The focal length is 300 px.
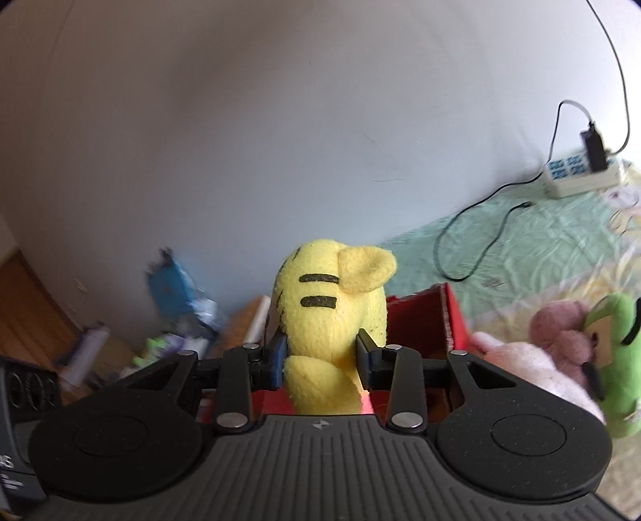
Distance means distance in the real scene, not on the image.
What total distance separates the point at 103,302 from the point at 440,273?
160.2cm

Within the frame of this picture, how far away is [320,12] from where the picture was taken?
411 millimetres

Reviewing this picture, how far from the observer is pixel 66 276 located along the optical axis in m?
1.291

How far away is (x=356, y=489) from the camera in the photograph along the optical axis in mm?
39

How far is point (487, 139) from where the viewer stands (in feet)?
1.561

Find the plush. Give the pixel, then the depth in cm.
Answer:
[329, 313], 12.1 cm

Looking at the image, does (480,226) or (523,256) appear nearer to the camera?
(523,256)

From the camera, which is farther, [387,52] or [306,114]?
[306,114]

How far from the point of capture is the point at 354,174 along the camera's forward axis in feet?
1.948

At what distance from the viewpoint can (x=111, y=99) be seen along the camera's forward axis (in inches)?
23.57

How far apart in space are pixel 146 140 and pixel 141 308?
2.632ft

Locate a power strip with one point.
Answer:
(580, 176)

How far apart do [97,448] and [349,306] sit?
0.347ft

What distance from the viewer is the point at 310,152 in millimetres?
591

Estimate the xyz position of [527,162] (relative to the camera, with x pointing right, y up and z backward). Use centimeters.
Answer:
(40.8, 19.4, -47.2)

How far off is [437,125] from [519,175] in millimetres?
199

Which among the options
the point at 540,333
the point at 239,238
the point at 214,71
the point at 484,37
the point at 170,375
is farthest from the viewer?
the point at 239,238

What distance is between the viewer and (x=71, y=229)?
1.002 metres

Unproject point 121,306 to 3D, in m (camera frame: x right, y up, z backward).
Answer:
(-0.970, -0.225, -1.206)
